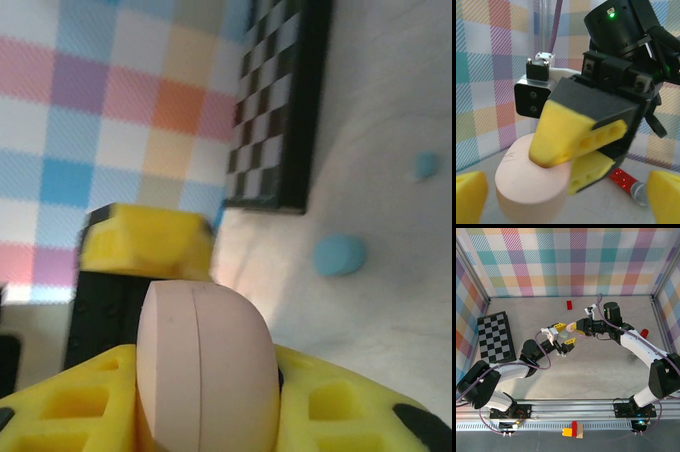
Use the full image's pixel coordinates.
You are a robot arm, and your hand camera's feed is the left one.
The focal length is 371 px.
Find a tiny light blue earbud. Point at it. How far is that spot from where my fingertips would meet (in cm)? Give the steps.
Where the fingertips would meet: pixel (202, 366), depth ~ 9.3 cm
Tiny light blue earbud: pixel (424, 166), depth ~ 31.0 cm
Forward = object depth - fingertip depth = 31.0 - 9.3 = 21.7 cm
Right of the fingertips ~ 19.1 cm
Down from the fingertips ~ -8.7 cm
Distance = sqrt(forward**2 + right**2 + down**2) = sqrt(21.7**2 + 19.1**2 + (-8.7)**2) = 30.2 cm
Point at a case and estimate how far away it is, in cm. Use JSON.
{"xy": [205, 362], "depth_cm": 6.4}
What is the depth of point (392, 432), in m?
0.056
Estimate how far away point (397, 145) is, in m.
0.351
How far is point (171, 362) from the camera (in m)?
0.063
